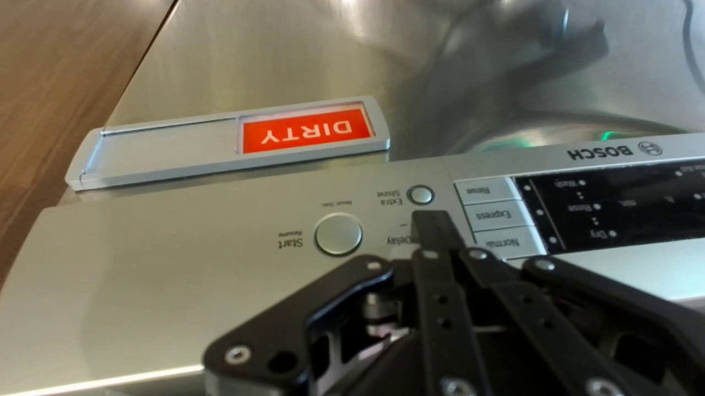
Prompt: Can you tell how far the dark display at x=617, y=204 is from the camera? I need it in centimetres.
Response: 19.2 cm

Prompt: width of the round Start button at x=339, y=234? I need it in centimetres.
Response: 2.1 cm

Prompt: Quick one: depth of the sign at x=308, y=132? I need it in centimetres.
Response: 24.3 cm

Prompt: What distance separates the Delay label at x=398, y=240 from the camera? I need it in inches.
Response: 7.1 in

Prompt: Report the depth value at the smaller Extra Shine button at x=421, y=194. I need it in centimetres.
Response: 19.5 cm

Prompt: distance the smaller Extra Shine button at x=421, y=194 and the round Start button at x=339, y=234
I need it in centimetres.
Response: 4.5 cm

